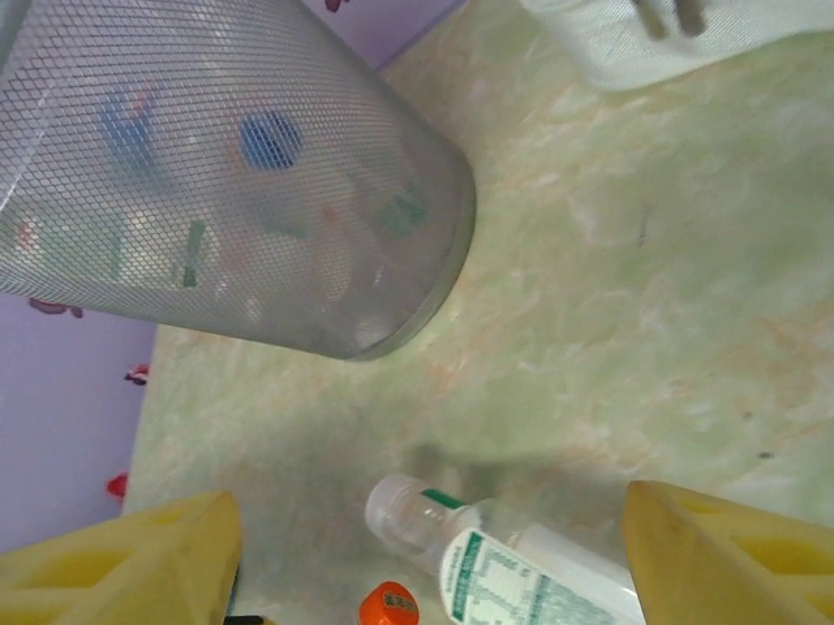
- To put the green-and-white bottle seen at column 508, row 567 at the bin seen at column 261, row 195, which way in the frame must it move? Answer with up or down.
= up
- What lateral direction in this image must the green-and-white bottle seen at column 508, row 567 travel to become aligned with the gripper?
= left
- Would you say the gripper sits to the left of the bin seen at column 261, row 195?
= no
